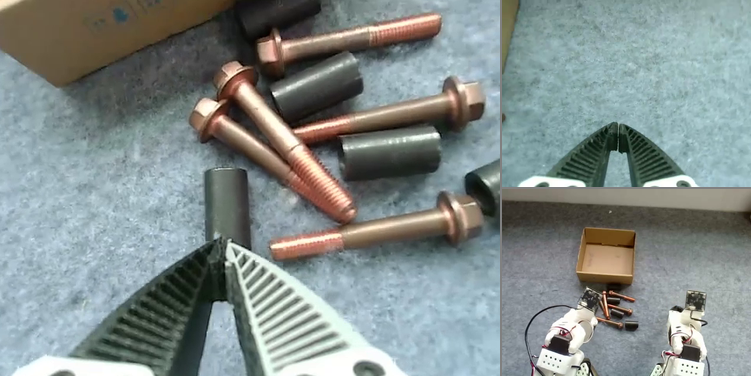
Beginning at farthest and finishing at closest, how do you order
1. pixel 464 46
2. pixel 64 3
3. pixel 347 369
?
pixel 464 46 > pixel 64 3 > pixel 347 369

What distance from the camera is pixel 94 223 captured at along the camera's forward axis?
0.552 ft

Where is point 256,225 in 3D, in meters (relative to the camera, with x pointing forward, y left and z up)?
(0.160, -0.003, -0.015)

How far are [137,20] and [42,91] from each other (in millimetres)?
61

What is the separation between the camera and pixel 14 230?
0.172m

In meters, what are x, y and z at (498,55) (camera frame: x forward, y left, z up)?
(0.161, -0.100, 0.053)

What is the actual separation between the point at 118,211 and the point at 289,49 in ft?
0.323

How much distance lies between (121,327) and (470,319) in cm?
12.4

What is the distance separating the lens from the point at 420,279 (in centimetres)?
14.9

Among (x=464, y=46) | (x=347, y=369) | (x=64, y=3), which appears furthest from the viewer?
(x=464, y=46)

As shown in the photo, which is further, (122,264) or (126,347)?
(122,264)

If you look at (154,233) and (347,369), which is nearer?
(347,369)

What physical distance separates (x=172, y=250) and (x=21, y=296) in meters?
0.069

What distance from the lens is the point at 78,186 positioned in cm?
17.2

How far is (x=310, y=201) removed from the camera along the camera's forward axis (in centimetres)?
15.8

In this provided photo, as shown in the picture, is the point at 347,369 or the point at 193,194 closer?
the point at 347,369

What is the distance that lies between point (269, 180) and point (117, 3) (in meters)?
0.089

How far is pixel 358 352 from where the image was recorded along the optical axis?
0.260 feet

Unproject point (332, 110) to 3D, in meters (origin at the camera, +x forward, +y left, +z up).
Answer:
(0.165, -0.034, 0.032)

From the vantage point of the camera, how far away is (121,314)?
0.093 meters

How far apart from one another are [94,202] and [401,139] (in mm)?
128

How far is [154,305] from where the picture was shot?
0.097 meters

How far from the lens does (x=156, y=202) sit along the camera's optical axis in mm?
167
